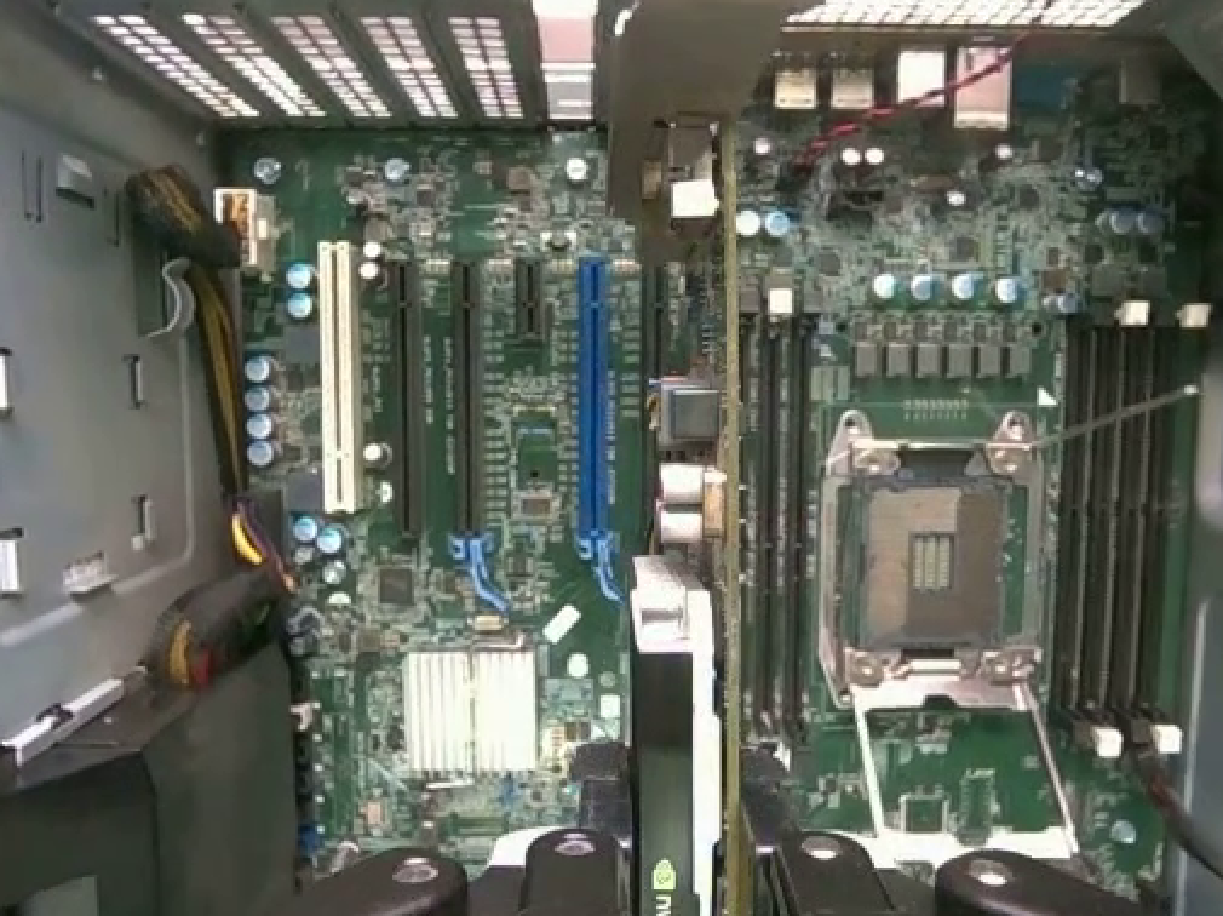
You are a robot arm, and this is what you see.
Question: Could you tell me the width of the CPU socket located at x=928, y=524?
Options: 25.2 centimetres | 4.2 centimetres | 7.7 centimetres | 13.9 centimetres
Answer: 7.7 centimetres

